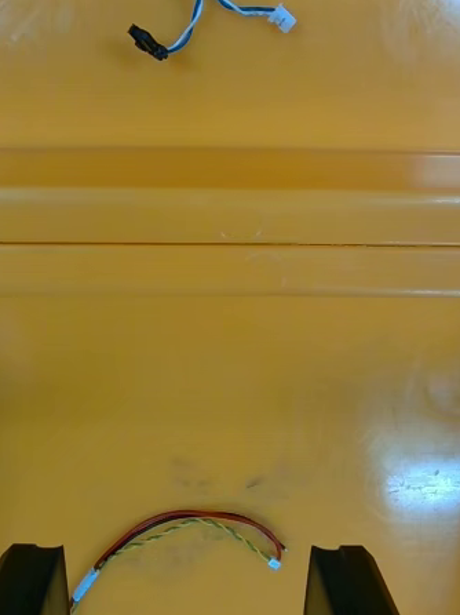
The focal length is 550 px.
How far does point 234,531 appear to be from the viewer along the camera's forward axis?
264 millimetres

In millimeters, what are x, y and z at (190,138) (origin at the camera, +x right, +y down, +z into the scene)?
(-14, -61, 196)

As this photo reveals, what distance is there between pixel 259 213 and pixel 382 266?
0.04 meters

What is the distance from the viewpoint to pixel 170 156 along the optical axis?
7.57 inches

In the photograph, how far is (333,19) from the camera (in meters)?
0.19

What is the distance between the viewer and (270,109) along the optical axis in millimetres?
195

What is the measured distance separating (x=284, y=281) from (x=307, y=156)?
2.65 inches

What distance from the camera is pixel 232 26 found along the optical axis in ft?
0.60

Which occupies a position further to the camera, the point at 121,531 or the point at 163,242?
the point at 121,531

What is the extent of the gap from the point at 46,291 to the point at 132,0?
4.16 inches

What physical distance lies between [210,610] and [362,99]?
0.25 meters

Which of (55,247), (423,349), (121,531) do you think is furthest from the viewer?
(121,531)

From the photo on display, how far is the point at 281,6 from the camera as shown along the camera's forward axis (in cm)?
18.2

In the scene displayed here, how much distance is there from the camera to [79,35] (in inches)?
7.13

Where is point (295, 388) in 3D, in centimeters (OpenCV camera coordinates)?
(2.8, 3.5, 23.8)

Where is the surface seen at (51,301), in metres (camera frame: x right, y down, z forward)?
(-0.072, -0.003, 0.215)

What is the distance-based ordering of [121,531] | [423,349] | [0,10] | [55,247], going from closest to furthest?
[55,247]
[0,10]
[423,349]
[121,531]

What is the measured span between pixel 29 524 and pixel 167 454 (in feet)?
0.26

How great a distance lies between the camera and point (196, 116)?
19.4 cm

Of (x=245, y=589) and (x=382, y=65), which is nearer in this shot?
(x=382, y=65)

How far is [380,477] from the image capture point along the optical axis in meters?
0.26

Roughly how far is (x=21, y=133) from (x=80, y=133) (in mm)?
22

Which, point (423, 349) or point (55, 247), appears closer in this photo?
point (55, 247)
